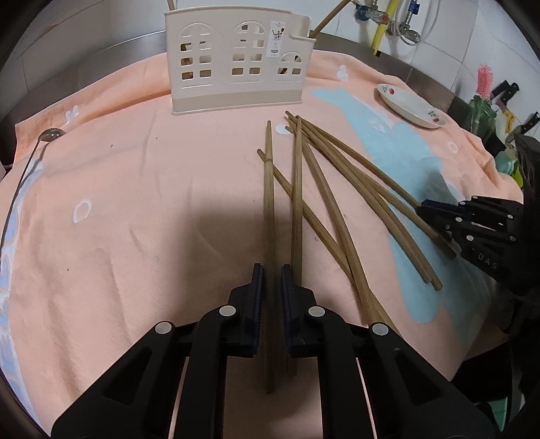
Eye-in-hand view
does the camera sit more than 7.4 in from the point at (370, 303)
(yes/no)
No.

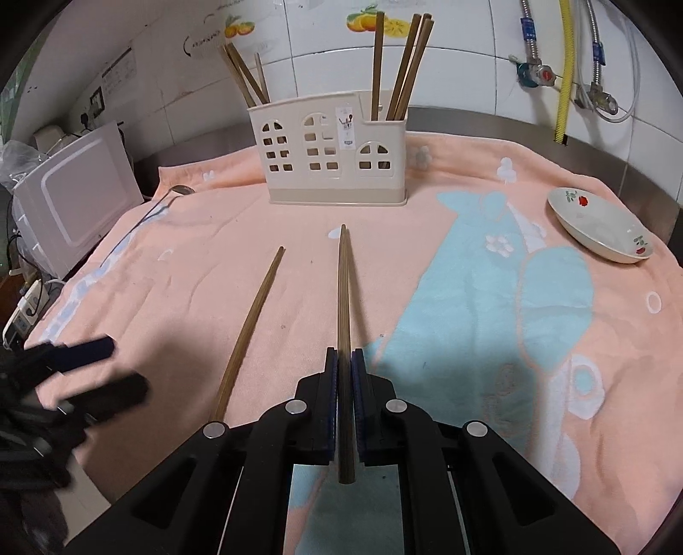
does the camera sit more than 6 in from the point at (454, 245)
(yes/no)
Yes.

